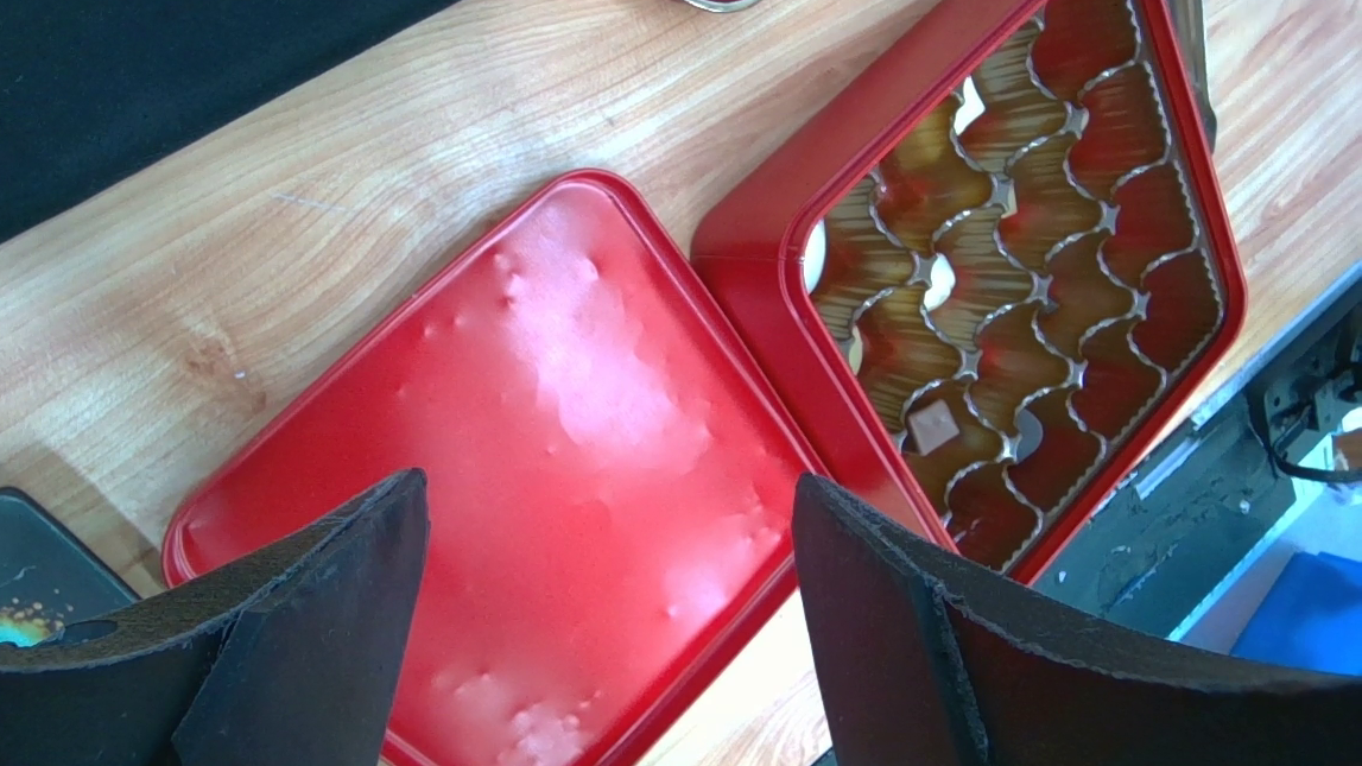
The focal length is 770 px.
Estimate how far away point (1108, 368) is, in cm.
31.8
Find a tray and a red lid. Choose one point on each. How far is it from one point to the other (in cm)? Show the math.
Tray: at (1015, 321), depth: about 29.8 cm
Red lid: at (557, 383), depth: about 26.4 cm
Difference in the image plane: about 17.7 cm
Depth difference = 29.8 - 26.4 = 3.4 cm
Distance = sqrt(difference in the image plane^2 + depth difference^2) = sqrt(17.7^2 + 3.4^2) = 18.0 cm
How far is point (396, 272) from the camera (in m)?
0.236
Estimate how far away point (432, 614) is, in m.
0.261
